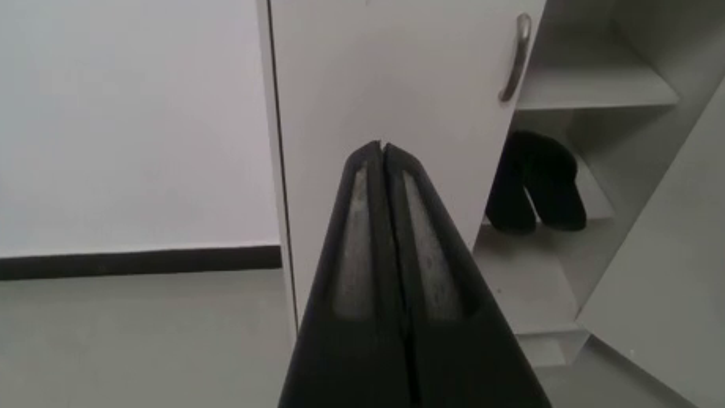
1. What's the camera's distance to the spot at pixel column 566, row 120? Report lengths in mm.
About 906mm
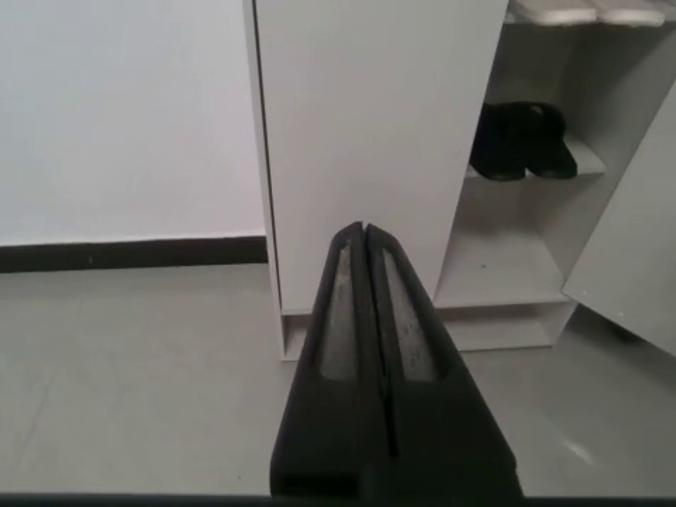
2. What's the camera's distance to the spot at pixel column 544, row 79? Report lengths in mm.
About 793mm
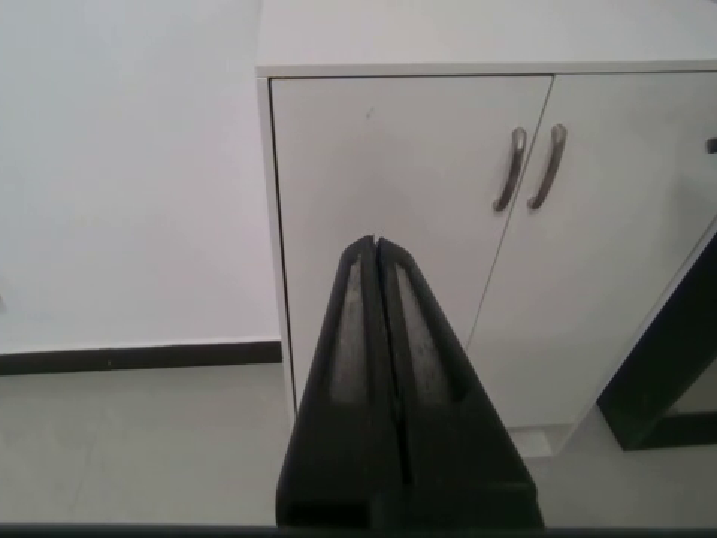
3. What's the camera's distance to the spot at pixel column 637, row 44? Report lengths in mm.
About 459mm
